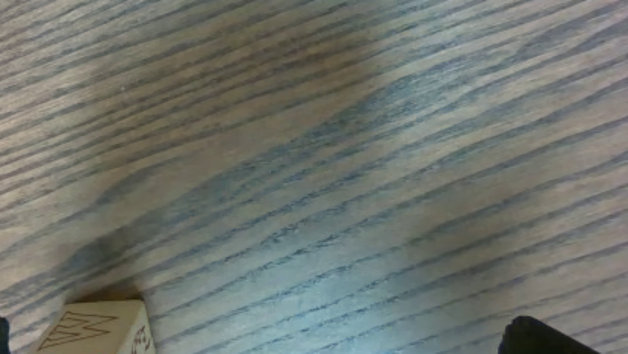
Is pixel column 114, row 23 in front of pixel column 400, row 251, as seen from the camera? yep
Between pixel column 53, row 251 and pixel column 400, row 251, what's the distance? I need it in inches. My estimate is 4.5 in.
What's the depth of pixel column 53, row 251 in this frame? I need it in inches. Pixel column 53, row 251 sits about 6.2 in away.
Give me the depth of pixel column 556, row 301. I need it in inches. It's about 6.7 in away.
